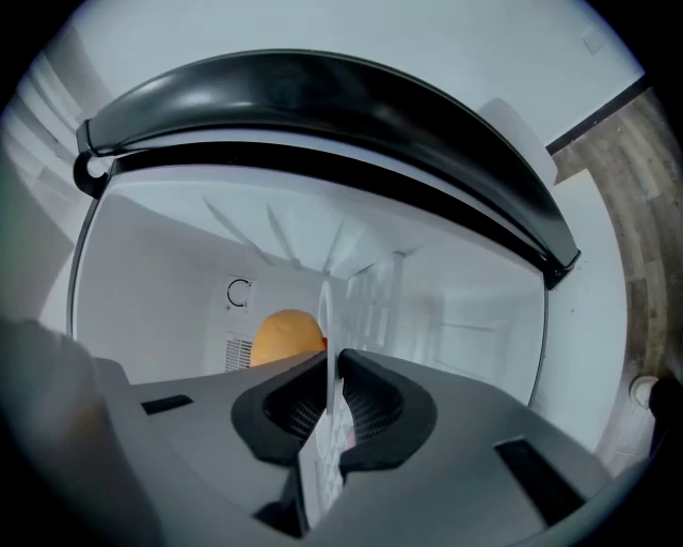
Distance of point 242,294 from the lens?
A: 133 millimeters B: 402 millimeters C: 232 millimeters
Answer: C
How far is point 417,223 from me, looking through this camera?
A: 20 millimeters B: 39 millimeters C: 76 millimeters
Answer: C
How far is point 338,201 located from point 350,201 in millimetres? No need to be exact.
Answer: 5 millimeters.
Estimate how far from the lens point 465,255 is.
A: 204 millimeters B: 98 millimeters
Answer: B
